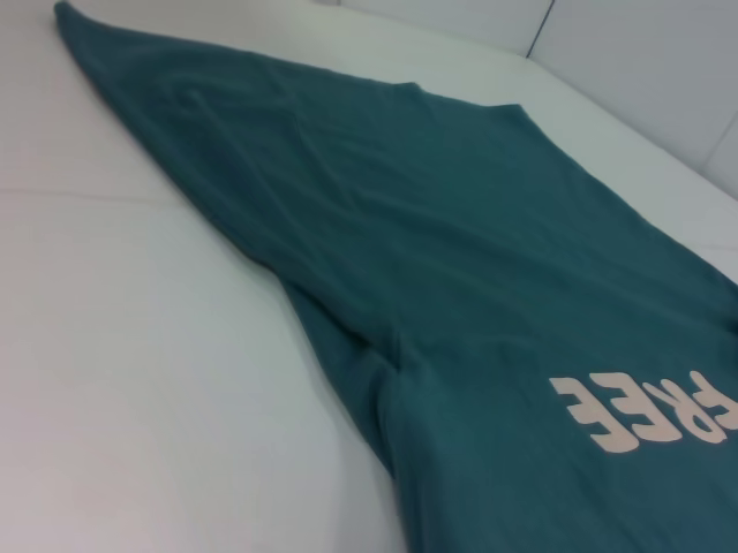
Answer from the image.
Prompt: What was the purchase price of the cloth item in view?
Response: The photo cannot tell that.

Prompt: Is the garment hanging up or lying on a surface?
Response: The garment is lying on a surface.

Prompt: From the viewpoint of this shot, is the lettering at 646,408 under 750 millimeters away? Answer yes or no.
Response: yes

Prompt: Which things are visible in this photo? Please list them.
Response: A teal garment with pale lettering, and a white surface.

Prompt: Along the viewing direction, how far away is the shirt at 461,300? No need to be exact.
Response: 433 millimeters

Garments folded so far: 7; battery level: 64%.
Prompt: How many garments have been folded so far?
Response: 7 garments.

